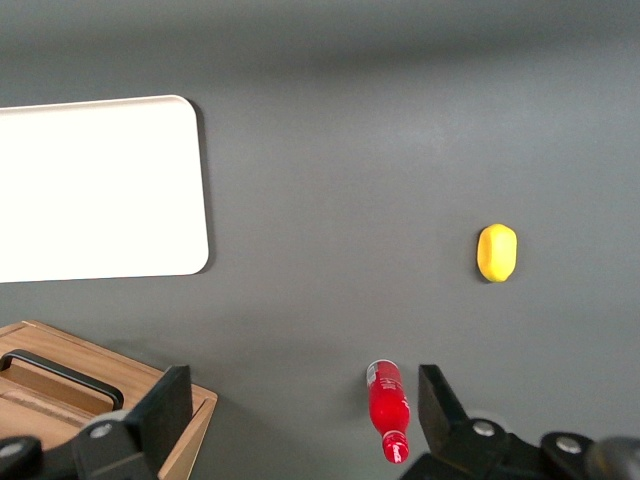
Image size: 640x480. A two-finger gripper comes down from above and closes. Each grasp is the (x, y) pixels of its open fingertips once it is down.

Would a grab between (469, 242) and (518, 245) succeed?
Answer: Yes

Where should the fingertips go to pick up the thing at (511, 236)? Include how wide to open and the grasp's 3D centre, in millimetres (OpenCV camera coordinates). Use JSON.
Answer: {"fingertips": [[481, 279], [505, 223]], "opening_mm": 90, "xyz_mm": [247, 16, 561]}

